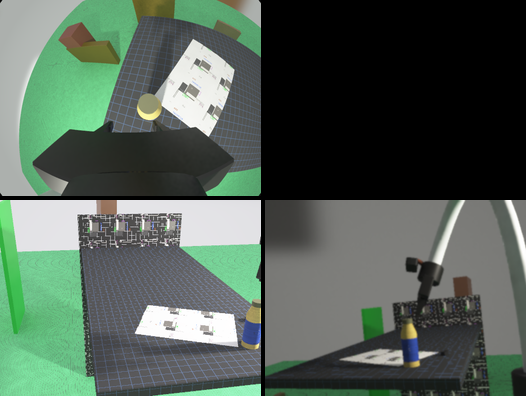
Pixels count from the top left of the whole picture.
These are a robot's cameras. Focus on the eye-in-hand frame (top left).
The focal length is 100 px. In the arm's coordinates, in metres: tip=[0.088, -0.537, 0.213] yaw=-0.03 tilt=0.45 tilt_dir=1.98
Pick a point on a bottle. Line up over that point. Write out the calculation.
Bottle: pixel (149, 106)
Going straight down, the gripper lands at: (143, 122)
Offset right in the picture ≈ 0.023 m
Offset up in the picture ≈ 0.025 m
Picture right, in the arm's axes = (cos(yaw), sin(yaw)) = (cos(-0.03), sin(-0.03)) = (1.000, -0.030)
Picture up, in the arm's axes = (-sin(yaw), cos(yaw)) = (0.030, 1.000)
Move = offset right × picture right + offset up × picture up = 0.023 × (1.000, -0.030) + 0.025 × (0.030, 1.000) = (0.024, 0.024) m
Target = tip + move = (0.088, -0.537) + (0.024, 0.024) = (0.112, -0.513) m
Length of the move = √(0.024² + 0.024²) = 0.034 m
Lined up to begin with (within 0.02 m)? 0.034 ≥ 0.02, so no
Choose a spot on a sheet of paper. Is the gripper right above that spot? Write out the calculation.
Sheet of paper: pixel (197, 87)
Going straight down, the gripper lands at: (143, 122)
Offset right in the picture ≈ 0.173 m
Offset up in the picture ≈ 0.089 m
Picture right, in the arm's axes = (cos(yaw), sin(yaw)) = (cos(-0.03), sin(-0.03)) = (1.000, -0.030)
Picture up, in the arm's axes = (-sin(yaw), cos(yaw)) = (0.030, 1.000)
Move = offset right × picture right + offset up × picture up = 0.173 × (1.000, -0.030) + 0.089 × (0.030, 1.000) = (0.176, 0.084) m
Target = tip + move = (0.088, -0.537) + (0.176, 0.084) = (0.264, -0.453) m
Length of the move = √(0.176² + 0.084²) = 0.195 m
Lined up (within 0.02 m)? 0.195 ≥ 0.02, so no
